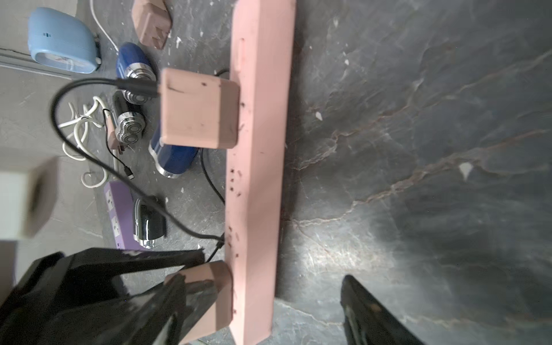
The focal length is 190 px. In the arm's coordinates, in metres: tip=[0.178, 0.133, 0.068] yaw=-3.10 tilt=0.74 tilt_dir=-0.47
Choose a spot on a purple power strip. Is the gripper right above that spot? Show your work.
Purple power strip: at (118, 195)
Spot straight below the gripper: (320, 236)
Offset right in the picture ~ -0.389 m
Offset up in the picture ~ -0.027 m (measured in the arm's xy plane; from this camera angle, the point appears above the landing spot)
Picture right, in the arm's axes = (cos(yaw), sin(yaw)) = (cos(-3.10), sin(-3.10)) = (-0.999, -0.042)
Picture up, in the arm's axes = (-sin(yaw), cos(yaw)) = (0.042, -0.999)
Move = offset right * picture right + offset up * picture up = -0.389 * (-0.999, -0.042) + (-0.027) * (0.042, -0.999) = (0.387, 0.043) m
Goal = tip + move = (0.178, 0.133) + (0.387, 0.043) = (0.565, 0.176) m
Distance to move = sqrt(0.387**2 + 0.043**2) = 0.389 m
Lined up (within 0.02 m)? 0.389 >= 0.02, so no
